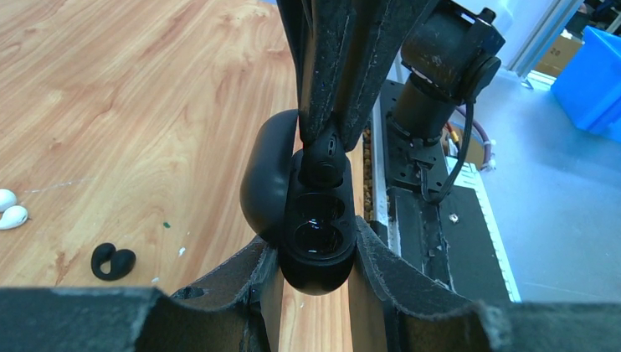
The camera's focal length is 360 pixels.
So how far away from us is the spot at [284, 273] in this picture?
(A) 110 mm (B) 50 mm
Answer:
(A) 110 mm
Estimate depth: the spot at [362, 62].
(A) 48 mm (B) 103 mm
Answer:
(B) 103 mm
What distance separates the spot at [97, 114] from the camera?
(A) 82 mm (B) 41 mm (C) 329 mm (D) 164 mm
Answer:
(C) 329 mm
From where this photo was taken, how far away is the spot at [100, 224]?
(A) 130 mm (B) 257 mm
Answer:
(B) 257 mm
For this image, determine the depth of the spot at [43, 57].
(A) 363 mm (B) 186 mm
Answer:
(A) 363 mm
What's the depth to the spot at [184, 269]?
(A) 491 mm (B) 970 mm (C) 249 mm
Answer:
(C) 249 mm
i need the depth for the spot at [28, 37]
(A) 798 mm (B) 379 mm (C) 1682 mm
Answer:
(B) 379 mm
